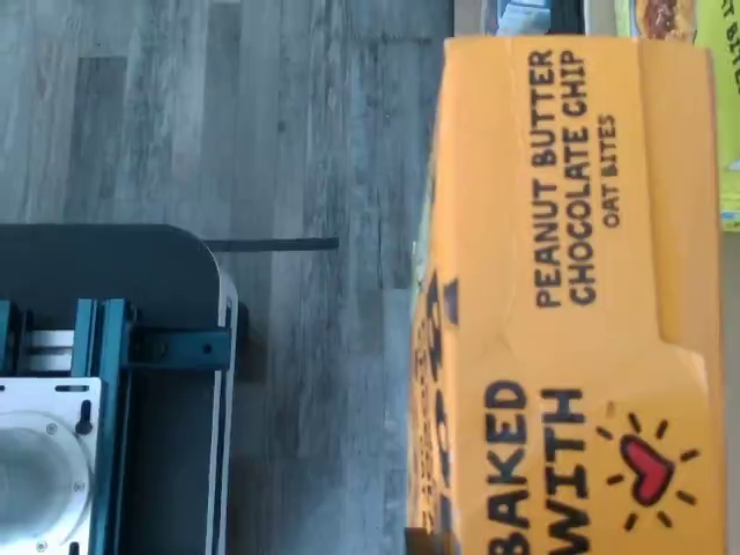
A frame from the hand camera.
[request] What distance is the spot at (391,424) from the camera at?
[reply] 39.6 inches
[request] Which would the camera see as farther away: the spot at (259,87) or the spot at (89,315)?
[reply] the spot at (259,87)
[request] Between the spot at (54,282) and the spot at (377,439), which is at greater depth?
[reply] the spot at (377,439)
